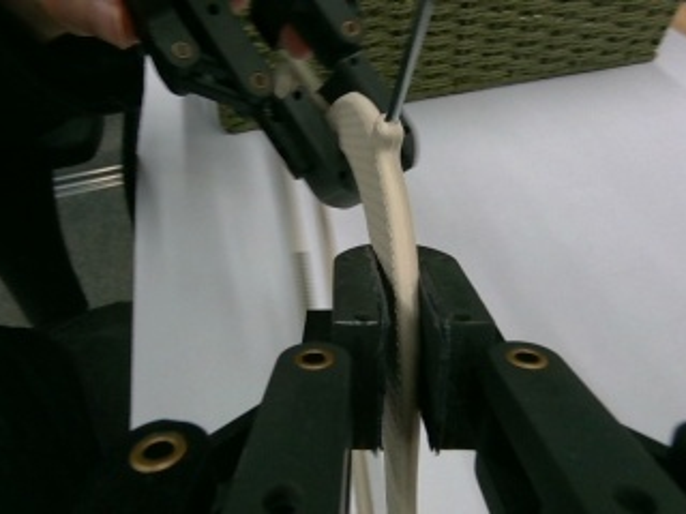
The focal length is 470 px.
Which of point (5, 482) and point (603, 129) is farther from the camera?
point (603, 129)

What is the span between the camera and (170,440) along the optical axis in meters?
0.058

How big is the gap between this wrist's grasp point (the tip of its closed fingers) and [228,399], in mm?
139

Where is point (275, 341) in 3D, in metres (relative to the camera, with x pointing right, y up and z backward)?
(-0.034, -0.043, -0.238)

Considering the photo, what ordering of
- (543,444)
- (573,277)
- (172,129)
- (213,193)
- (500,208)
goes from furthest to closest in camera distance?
(172,129)
(213,193)
(500,208)
(573,277)
(543,444)

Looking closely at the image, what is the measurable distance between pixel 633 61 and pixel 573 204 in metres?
0.196

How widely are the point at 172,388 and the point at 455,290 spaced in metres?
0.183

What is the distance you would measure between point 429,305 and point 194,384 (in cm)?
17.6

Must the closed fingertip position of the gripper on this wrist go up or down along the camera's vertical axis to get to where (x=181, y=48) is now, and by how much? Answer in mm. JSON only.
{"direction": "up", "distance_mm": 65}

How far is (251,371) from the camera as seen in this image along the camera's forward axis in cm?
22.8

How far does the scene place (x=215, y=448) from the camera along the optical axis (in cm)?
5.9

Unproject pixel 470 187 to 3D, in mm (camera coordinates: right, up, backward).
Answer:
(84, 46, -306)

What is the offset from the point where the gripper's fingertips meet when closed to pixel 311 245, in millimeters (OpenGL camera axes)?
(-29, 14, -168)

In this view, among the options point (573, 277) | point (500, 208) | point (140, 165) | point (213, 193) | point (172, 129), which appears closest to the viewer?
point (573, 277)

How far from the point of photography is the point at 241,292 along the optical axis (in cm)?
26.0

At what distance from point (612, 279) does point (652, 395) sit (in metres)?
0.067

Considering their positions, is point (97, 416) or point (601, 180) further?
point (97, 416)

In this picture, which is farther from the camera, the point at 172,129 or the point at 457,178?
the point at 172,129

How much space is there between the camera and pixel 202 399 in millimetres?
220

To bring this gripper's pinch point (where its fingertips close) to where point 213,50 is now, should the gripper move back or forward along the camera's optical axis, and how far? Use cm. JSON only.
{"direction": "forward", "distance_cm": 2.6}

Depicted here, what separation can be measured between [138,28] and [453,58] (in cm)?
27.4

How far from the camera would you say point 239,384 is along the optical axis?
22.4cm

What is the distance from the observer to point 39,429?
0.304 meters

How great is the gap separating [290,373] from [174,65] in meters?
0.101

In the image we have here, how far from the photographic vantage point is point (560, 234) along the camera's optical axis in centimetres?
27.6

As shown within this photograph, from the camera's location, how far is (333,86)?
15.5 cm

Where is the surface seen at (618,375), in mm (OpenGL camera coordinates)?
(131, -57, -218)
